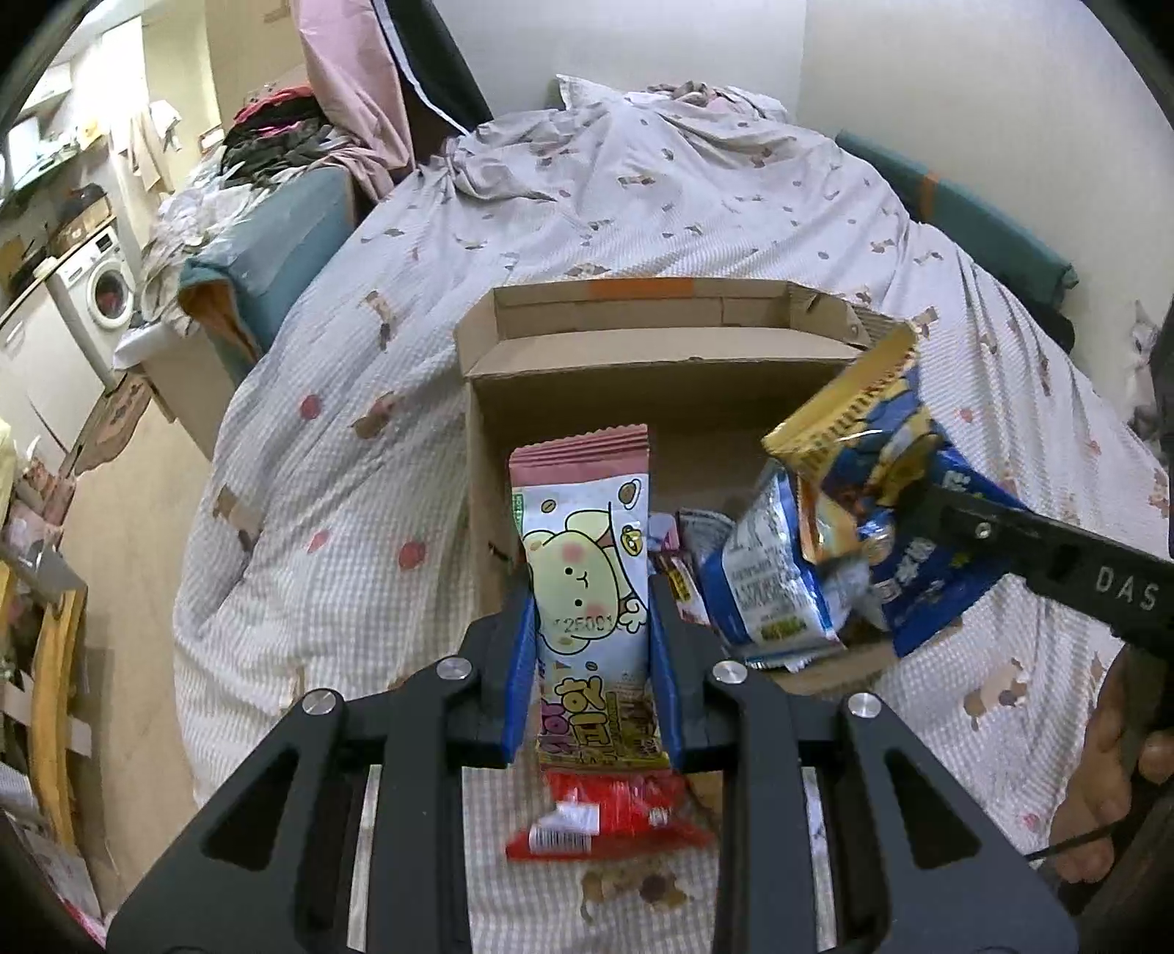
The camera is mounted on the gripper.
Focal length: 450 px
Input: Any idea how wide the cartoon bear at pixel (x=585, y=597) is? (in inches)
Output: 0.9
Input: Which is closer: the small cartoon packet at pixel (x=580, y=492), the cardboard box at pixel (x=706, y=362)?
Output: small cartoon packet
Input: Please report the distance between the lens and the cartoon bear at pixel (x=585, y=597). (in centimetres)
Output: 10.4
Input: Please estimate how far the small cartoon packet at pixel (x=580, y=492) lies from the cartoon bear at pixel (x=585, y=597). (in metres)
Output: 0.025
